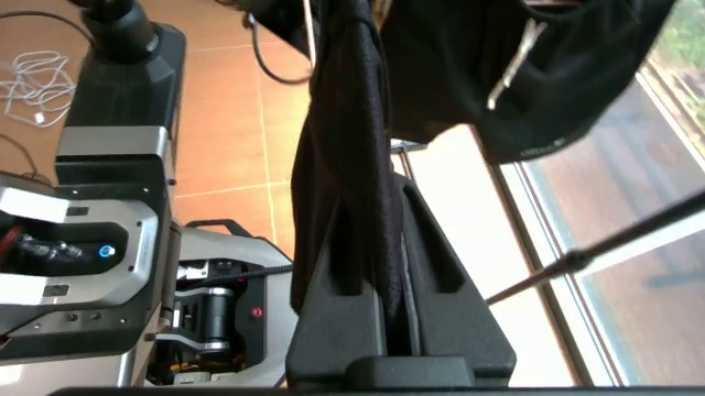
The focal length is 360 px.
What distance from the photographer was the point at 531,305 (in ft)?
4.051

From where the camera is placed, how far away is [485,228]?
135.3cm

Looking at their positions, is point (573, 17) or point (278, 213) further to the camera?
point (278, 213)

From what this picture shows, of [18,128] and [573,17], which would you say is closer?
[573,17]

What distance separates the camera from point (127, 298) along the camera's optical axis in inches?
17.30

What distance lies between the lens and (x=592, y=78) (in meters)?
0.595

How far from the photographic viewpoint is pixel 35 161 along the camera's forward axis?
1397mm

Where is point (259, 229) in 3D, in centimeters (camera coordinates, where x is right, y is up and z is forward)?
(-34.4, -12.0, 133.7)

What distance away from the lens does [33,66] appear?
1595mm

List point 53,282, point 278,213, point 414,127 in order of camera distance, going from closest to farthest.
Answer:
point 53,282 < point 414,127 < point 278,213

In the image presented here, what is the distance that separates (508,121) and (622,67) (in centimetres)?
19.0

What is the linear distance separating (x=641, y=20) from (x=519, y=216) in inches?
36.05

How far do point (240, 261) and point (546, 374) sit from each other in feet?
3.402

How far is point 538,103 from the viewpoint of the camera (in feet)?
2.086

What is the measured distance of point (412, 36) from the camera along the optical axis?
625 mm

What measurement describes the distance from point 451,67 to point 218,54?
142.0cm

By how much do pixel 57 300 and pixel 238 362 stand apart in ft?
2.150

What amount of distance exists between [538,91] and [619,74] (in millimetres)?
128

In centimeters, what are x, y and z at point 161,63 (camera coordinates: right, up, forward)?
(-30.4, 21.5, 56.5)

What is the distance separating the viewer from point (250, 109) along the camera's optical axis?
5.154 feet

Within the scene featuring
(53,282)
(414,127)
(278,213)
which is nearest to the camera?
(53,282)

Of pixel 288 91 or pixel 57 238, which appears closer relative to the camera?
pixel 57 238

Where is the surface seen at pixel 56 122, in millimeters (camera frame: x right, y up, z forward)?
(-1238, 315, 1476)
